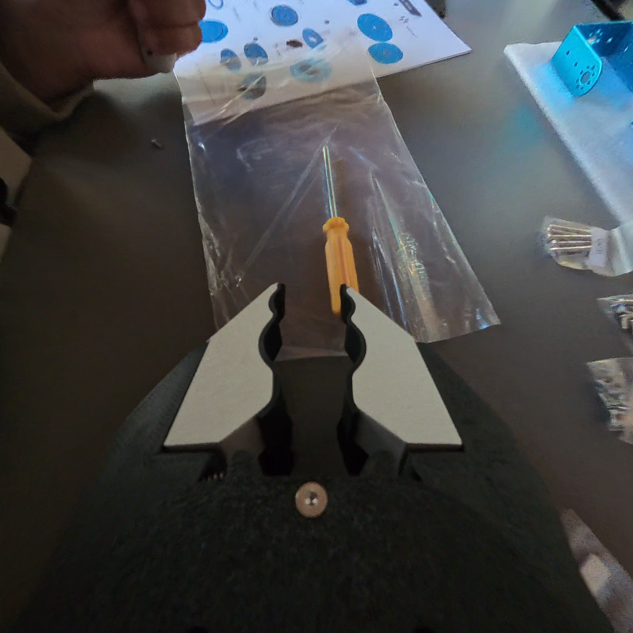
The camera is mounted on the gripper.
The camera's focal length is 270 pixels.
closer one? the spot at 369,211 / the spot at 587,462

the spot at 587,462

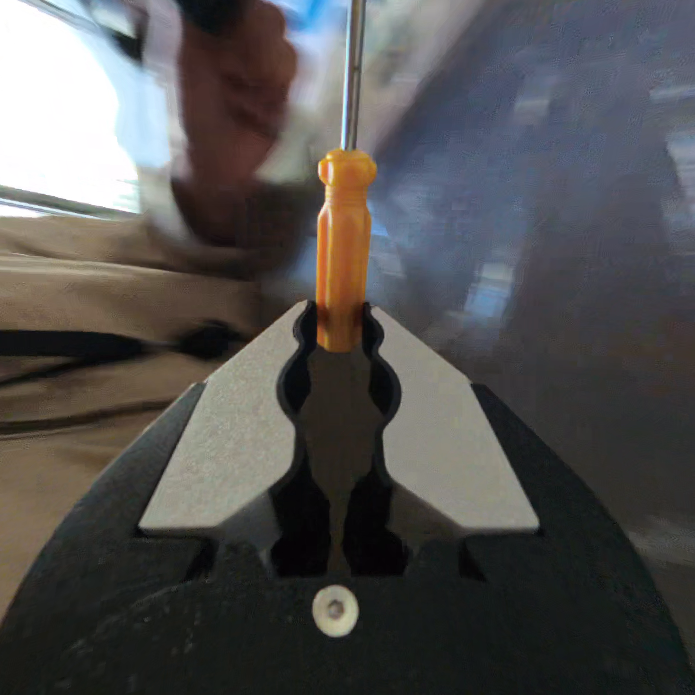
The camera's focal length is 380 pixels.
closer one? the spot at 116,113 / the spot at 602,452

the spot at 602,452

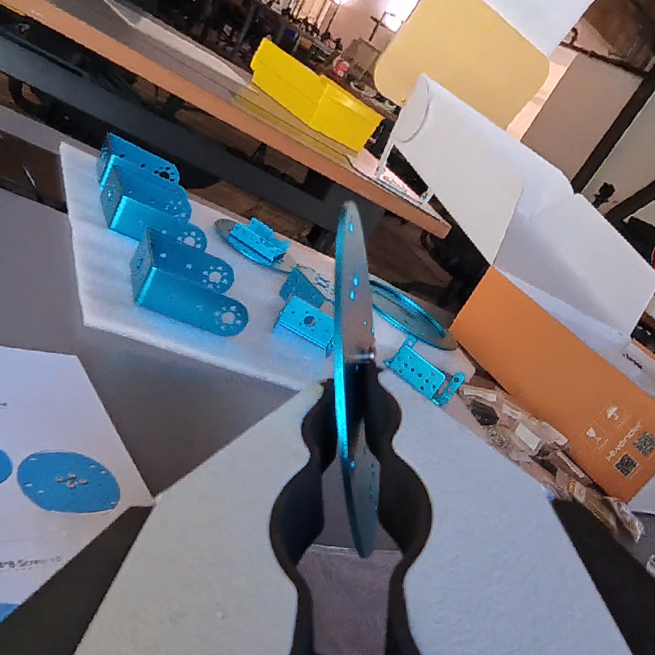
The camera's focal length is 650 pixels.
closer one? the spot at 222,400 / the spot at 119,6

the spot at 222,400

